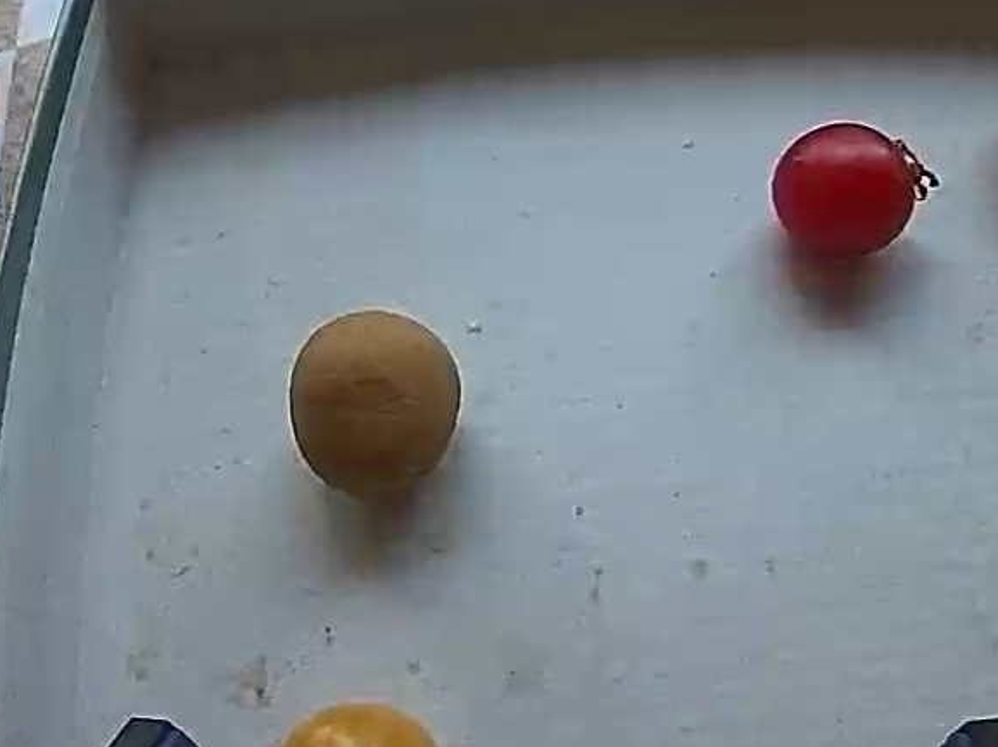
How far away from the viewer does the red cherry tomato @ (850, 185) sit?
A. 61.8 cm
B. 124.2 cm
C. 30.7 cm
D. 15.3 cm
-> D. 15.3 cm
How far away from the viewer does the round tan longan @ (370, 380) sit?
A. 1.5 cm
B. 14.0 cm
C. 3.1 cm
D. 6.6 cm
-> B. 14.0 cm
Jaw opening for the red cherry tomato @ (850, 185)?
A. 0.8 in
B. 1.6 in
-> A. 0.8 in
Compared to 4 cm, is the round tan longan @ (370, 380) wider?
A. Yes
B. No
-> B. No
